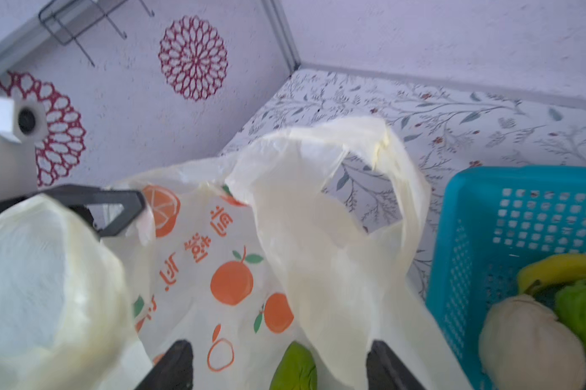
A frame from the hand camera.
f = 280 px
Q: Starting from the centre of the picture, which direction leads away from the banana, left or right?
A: left
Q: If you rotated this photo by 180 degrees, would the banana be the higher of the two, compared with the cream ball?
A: no
